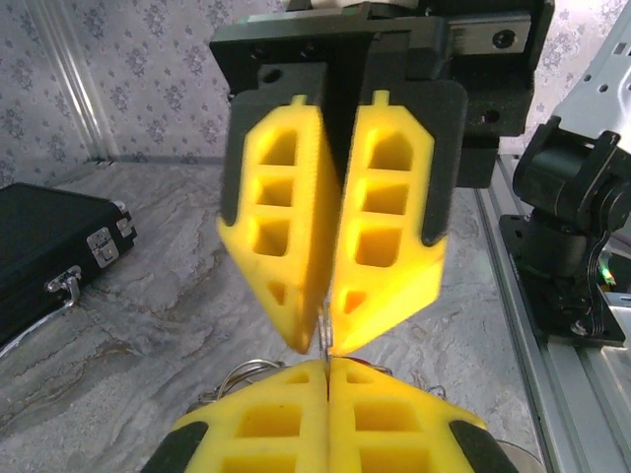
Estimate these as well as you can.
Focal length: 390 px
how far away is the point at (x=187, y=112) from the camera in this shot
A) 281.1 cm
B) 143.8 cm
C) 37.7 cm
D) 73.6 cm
D
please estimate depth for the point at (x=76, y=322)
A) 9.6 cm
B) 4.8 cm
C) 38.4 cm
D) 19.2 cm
C
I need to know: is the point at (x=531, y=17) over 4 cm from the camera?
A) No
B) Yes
B
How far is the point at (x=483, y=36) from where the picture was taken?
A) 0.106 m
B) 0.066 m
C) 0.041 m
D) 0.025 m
A
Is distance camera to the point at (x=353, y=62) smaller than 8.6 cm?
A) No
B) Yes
A
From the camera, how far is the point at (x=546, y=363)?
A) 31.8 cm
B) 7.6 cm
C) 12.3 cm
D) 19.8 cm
A
